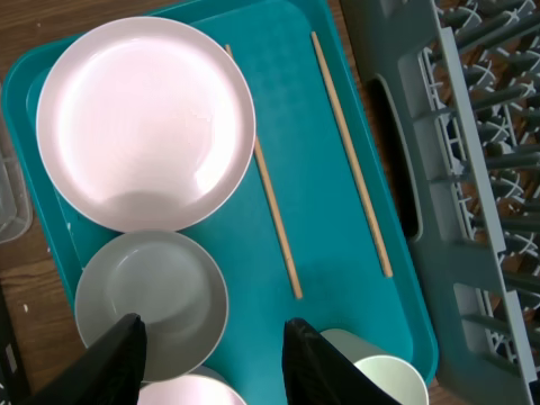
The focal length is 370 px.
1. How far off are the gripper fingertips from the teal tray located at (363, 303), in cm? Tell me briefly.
29.6 centimeters in a straight line.
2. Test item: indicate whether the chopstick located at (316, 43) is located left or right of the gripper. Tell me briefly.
Right for the chopstick located at (316, 43).
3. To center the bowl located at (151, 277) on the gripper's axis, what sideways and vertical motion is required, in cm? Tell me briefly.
Go 5.8 centimeters left and 13.3 centimeters down.
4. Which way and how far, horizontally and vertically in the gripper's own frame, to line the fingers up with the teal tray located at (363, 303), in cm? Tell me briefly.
The gripper should go 14.2 centimeters right and 16.6 centimeters down.
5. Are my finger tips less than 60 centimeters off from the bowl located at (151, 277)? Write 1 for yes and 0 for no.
1
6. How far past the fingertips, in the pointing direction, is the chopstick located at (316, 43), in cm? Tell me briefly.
30.0 centimeters ahead.
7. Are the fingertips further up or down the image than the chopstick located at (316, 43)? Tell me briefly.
In the image, the fingertips appear further down.
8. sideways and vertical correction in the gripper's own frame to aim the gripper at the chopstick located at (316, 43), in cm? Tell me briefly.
Move 9.4 centimeters right and 5.7 centimeters up.
